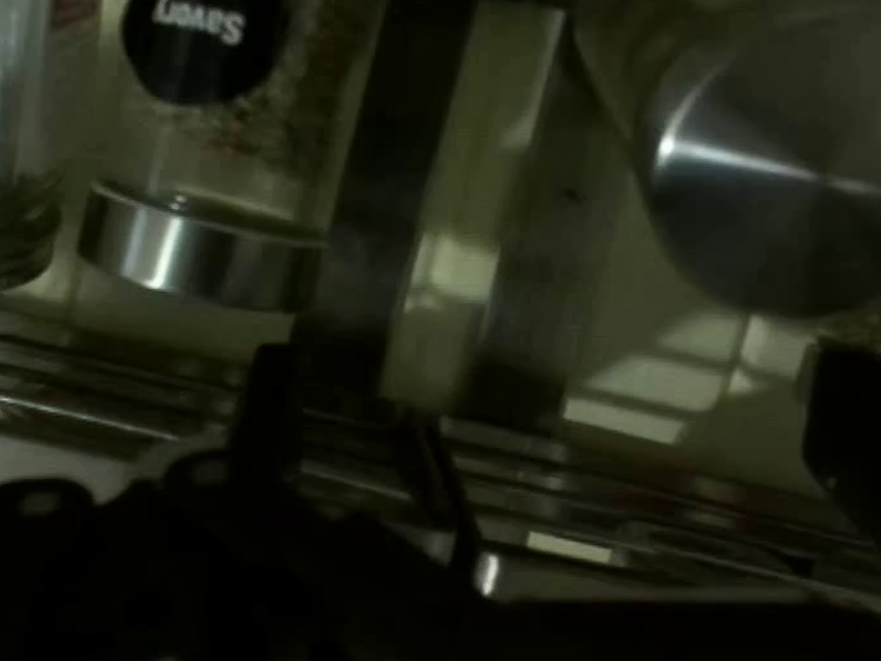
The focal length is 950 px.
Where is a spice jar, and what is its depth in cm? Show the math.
Pixel: (253, 12)
Edge pixels: (121, 32), (359, 93)
Span in the image = √((359 − 121)² + (93 − 32)²) = 246 px
Actual span ≈ 4.2 cm
Depth = focal length × actual span ÷ span in the image = 950 × 4.2 ÷ 246 = 16.2 cm
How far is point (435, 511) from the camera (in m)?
0.169
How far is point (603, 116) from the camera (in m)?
0.233
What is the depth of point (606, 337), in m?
0.241
